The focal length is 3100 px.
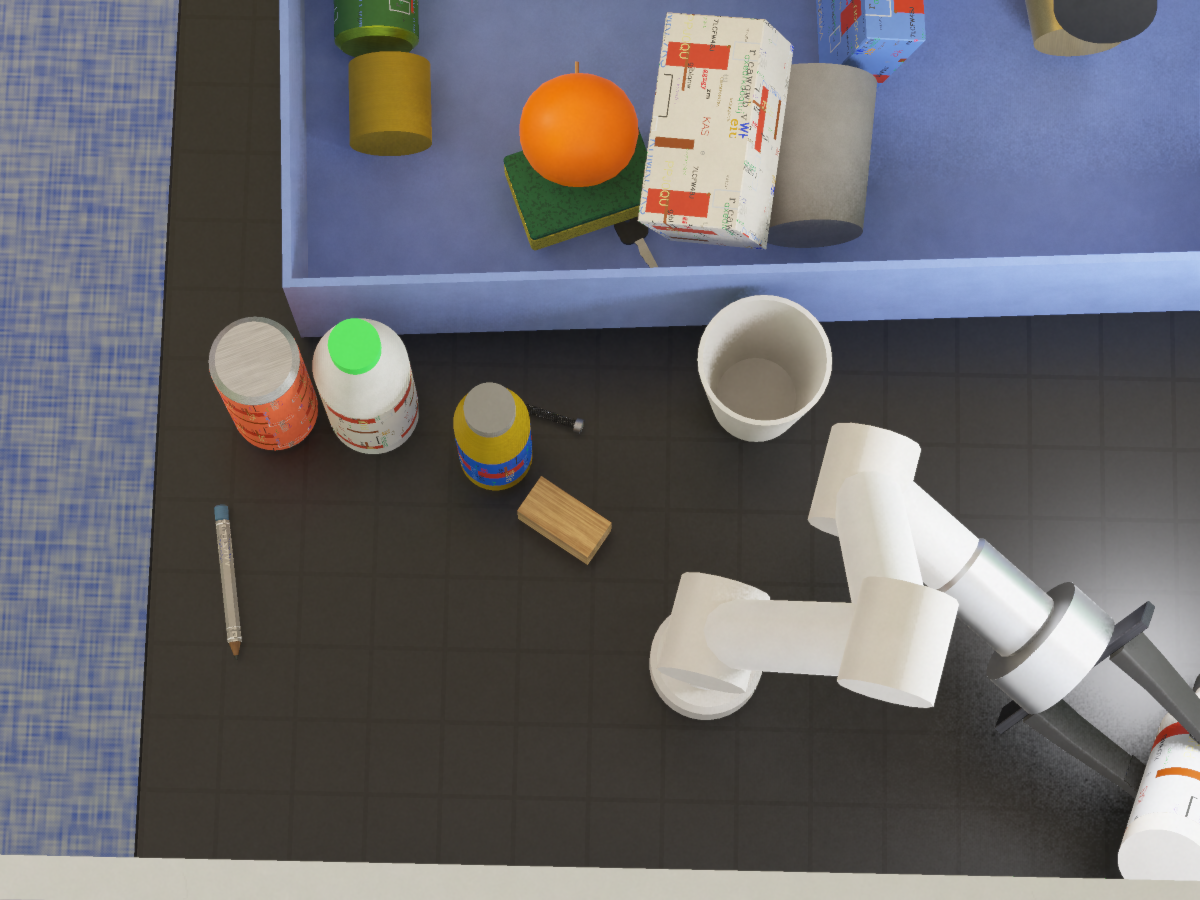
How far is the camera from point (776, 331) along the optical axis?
1.89 metres

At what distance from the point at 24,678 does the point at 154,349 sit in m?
0.32

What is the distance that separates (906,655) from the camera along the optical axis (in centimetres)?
161.0

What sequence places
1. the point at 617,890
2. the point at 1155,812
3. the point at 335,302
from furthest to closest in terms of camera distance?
the point at 335,302 > the point at 1155,812 > the point at 617,890

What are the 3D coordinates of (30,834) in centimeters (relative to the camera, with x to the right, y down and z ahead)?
(-49.6, 33.5, 269.8)

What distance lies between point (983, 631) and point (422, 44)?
53.4cm

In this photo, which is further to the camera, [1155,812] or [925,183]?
[925,183]

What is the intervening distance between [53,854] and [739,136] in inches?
46.15

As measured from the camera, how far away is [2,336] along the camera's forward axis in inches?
109.87

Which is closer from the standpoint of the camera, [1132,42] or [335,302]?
[335,302]

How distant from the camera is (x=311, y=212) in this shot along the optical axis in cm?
195.4

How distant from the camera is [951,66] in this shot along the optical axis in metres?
1.98

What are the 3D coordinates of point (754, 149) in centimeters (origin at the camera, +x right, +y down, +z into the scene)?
(9.1, -17.7, 182.4)

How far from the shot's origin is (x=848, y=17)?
191.1cm

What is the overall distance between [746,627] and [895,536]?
0.10m

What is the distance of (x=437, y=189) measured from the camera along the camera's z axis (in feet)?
6.42

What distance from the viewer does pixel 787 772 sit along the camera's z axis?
1.88m
